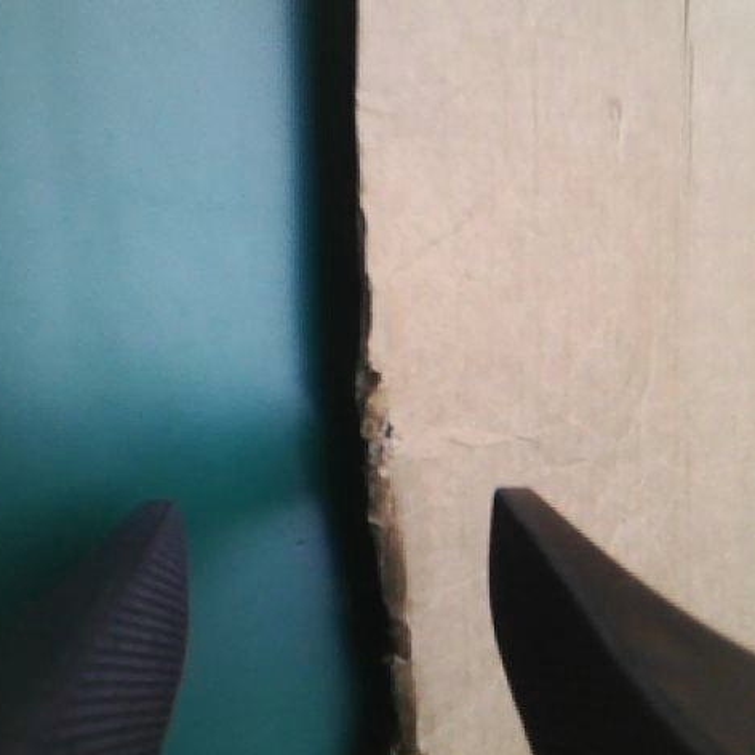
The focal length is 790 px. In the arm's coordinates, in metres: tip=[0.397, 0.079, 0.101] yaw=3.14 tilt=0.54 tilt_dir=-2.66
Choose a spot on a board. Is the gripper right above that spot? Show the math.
Board: at (591, 288)
Going straight down, the gripper lands at: (267, 505)
Offset right in the image ≈ 0.080 m
Offset up in the image ≈ 0.035 m
Image right, in the arm's axes = (cos(yaw), sin(yaw)) = (cos(3.14), sin(3.14)) = (-1.000, 0.002)
Image up, in the arm's axes = (-sin(yaw), cos(yaw)) = (-0.002, -1.000)
Move = offset right × image right + offset up × image up = 0.080 × (-1.000, 0.002) + 0.035 × (-0.002, -1.000) = (-0.080, -0.035) m
Target = tip + move = (0.397, 0.079) + (-0.080, -0.035) = (0.317, 0.044) m
Distance to move = √((-0.080)² + (-0.035)²) = 0.087 m
Lined up (within 0.02 m)? 0.087 ≥ 0.02, so no
